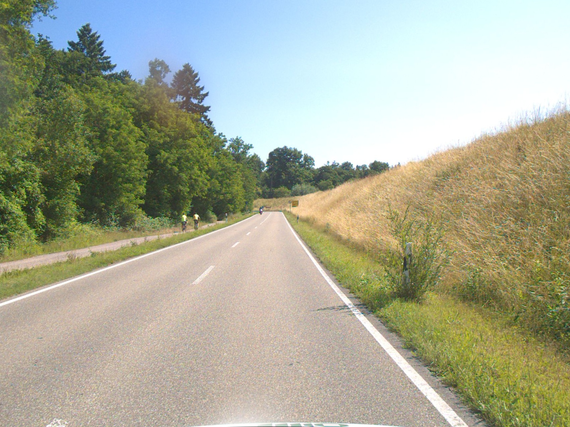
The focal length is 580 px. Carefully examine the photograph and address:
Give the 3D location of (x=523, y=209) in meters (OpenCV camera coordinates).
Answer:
(5.16, -0.08, 12.55)

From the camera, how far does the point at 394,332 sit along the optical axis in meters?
7.43

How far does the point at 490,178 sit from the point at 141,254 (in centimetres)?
1162

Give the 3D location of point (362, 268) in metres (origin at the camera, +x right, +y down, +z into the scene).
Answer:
(1.82, 1.22, 13.50)

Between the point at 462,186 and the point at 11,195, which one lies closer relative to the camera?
the point at 462,186

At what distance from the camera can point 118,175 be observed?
44598mm

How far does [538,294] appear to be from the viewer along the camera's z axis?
7930 mm

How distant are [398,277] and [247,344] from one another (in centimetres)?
366

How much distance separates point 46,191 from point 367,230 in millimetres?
16838

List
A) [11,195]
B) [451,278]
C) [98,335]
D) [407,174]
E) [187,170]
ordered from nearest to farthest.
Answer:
[98,335] < [451,278] < [11,195] < [407,174] < [187,170]

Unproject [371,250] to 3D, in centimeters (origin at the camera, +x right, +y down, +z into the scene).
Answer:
(284, 115, 1887)

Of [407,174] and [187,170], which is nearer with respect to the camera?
[407,174]

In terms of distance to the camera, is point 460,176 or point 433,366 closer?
point 433,366

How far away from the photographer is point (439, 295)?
10026mm

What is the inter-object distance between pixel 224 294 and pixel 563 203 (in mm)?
6658

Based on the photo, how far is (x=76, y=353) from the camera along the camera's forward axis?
606 cm

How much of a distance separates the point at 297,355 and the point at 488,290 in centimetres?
450

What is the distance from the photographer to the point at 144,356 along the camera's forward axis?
6023 millimetres

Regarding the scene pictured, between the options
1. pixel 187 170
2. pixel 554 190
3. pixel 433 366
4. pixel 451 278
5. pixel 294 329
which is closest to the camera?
pixel 433 366

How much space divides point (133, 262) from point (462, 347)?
1254 centimetres

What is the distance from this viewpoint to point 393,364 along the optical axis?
5961 mm

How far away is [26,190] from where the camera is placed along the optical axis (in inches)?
1027

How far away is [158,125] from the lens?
5171 cm
